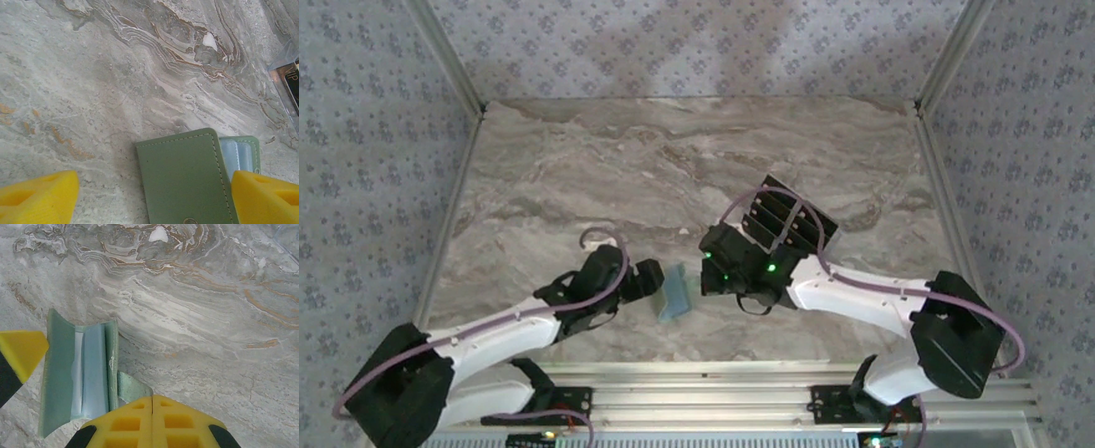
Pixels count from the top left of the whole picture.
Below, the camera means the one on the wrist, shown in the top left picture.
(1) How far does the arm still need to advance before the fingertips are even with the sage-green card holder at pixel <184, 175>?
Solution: About 0.014 m, forward only.
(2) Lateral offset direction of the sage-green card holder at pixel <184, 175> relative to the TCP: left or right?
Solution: Right, I think.
